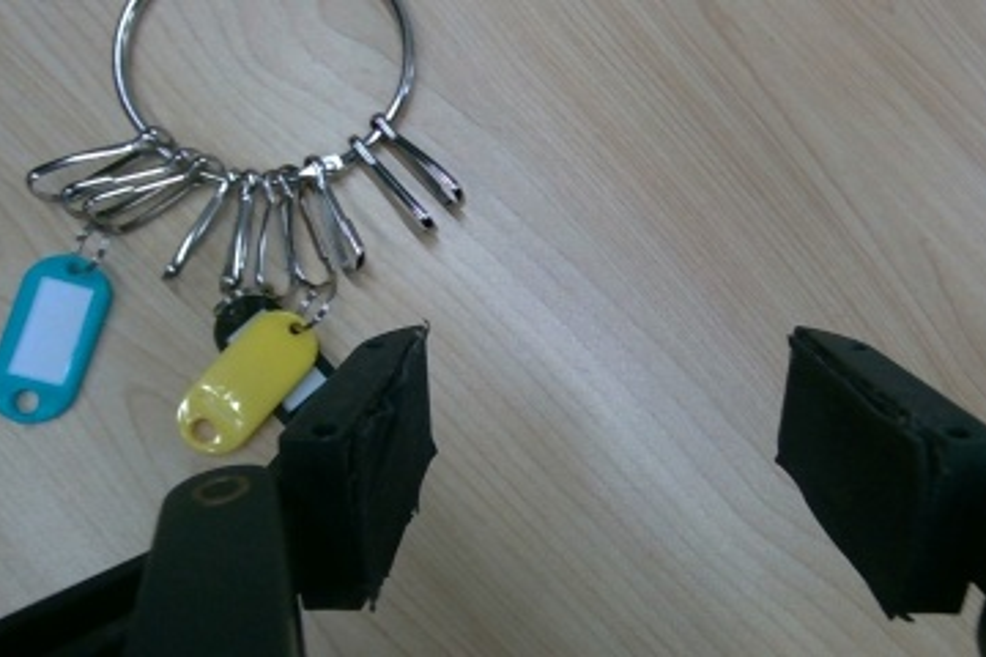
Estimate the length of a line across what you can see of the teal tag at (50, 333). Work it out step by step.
Actual size ≈ 4.8 cm
Edges: (19, 419), (80, 255)
Size in pixels = √((80 − 19)² + (419 − 255)²) = 175 px
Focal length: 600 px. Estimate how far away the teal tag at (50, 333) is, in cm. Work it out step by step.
Distance from the camera = focal length × actual size ÷ size in pixels = 600 × 4.8 ÷ 175 = 16.5 cm
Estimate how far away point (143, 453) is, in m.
0.166
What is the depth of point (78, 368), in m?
0.164
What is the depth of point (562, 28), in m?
0.200
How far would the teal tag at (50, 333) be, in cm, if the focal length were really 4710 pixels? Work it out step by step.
Distance from the camera = focal length × actual size ÷ size in pixels = 4710 × 4.8 ÷ 175 = 129.2 cm
